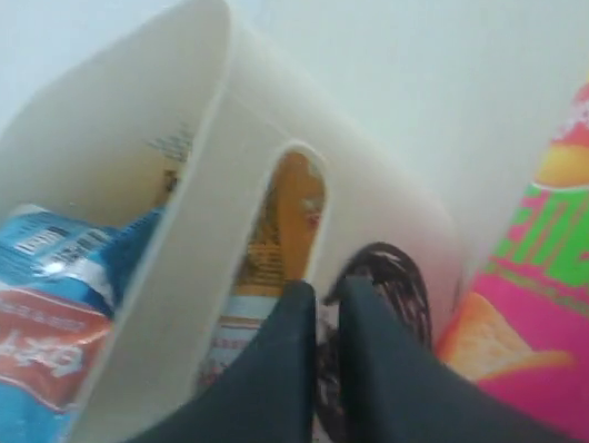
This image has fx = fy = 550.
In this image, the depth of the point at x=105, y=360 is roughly 0.113 metres.
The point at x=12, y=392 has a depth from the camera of 0.188 metres.
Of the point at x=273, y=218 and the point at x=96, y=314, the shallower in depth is the point at x=96, y=314.
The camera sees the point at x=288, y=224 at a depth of 0.244 metres.
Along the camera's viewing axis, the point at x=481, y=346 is 0.139 metres out.
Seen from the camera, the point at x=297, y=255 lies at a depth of 0.237 metres.
